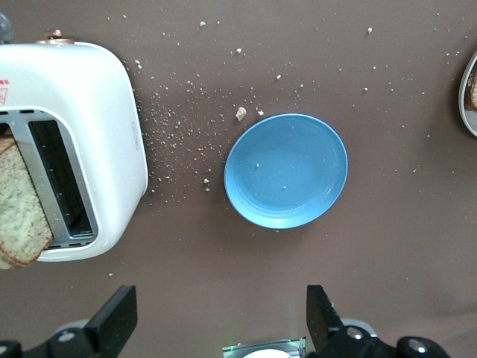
Query: If the toaster were pushed to the right in the image, would it end up nearer the photo's centre?
Result: yes
Query: With the camera turning rightward, would whatever is at the centre of the current view leave the shot earlier or later than the toaster?
Result: later
